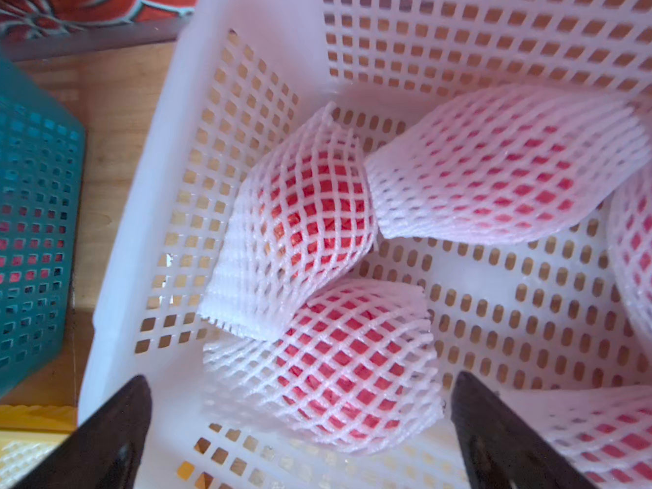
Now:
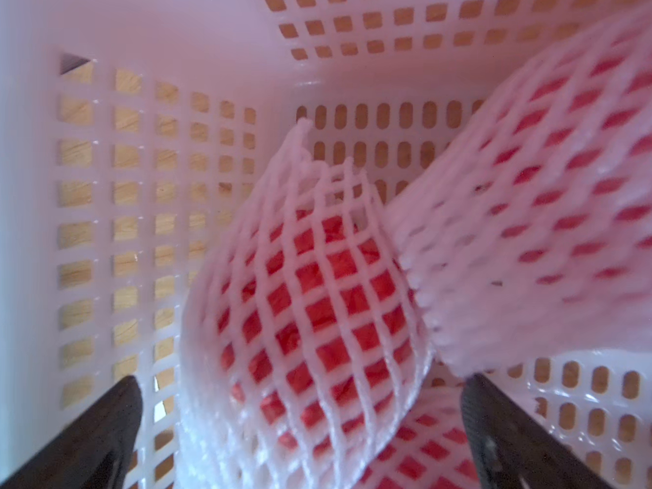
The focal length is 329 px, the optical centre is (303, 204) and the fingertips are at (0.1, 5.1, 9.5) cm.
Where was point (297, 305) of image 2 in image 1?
[315, 178]
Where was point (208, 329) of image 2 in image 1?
[265, 182]
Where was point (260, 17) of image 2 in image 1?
[320, 43]
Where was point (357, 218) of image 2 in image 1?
[350, 155]
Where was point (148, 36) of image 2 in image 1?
[263, 35]
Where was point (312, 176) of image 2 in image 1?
[331, 128]
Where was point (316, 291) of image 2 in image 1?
[325, 175]
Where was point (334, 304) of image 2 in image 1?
[332, 184]
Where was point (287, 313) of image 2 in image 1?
[309, 180]
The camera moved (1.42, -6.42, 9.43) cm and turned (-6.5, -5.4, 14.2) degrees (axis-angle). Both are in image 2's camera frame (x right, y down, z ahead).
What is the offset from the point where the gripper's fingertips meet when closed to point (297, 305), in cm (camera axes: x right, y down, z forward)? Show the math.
Same point in image 1: (315, 178)
Lens distortion: small
With the camera's turn undone = (315, 178) rotated by (6.5, 5.4, -14.2) degrees = (335, 134)
Shift in y = 134 − 305 = -171 px
Pixels from centre = 134 − 204 = -70 px
Depth = (focal length × move down − pixels from centre × move ahead) / shift = (329 × (-6.42) − (-70) × 9.43) / (-171) = (-2112.18 − (-660.1)) / (-171) = -1452.08 / (-171) = 8.5 cm
Right of the camera ≈ -0.2 cm
Down from the camera ≈ 2.4 cm
Offset = (right, down, depth) − fingertips = (-0.2, 2.4, 8.5) − (0.1, 5.1, 9.5) = (-0.3, -2.7, -1.0) cm
Between the fingers? no
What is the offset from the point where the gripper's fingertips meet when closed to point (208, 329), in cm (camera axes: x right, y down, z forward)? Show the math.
Same point in image 1: (265, 182)
Lens distortion: small
With the camera's turn undone = (265, 182) rotated by (6.5, 5.4, -14.2) degrees = (287, 151)
Shift in y = 151 − 329 = -178 px
Pixels from centre = 151 − 204 = -53 px
Depth = (focal length × move down − pixels from centre × move ahead) / shift = (329 × (-6.42) − (-53) × 9.43) / (-178) = (-2112.18 − (-499.79)) / (-178) = -1612.39 / (-178) = 9.1 cm
Right of the camera ≈ -2.6 cm
Down from the camera ≈ 3.2 cm
Offset = (right, down, depth) − fingertips = (-2.6, 3.2, 9.1) − (0.1, 5.1, 9.5) = (-2.7, -1.9, -0.4) cm
Between the fingers? no
